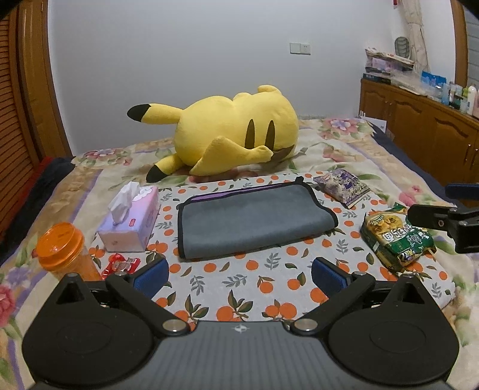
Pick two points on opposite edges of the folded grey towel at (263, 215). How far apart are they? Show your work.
Actual span ≈ 30.0 cm
Edge pixels: (178, 231), (321, 205)
Apparent span = √((321 - 178)² + (231 - 205)²) = 145 px
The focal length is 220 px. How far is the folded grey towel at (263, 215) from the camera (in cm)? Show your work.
Depth = focal length · actual span / apparent span = 220 · 30.0 / 145 = 45.5 cm
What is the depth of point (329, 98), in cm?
161.7
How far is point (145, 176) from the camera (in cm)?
68.9
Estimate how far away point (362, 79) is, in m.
1.502
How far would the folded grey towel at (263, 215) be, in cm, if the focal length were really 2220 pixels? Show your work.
Depth = focal length · actual span / apparent span = 2220 · 30.0 / 145 = 459.3 cm
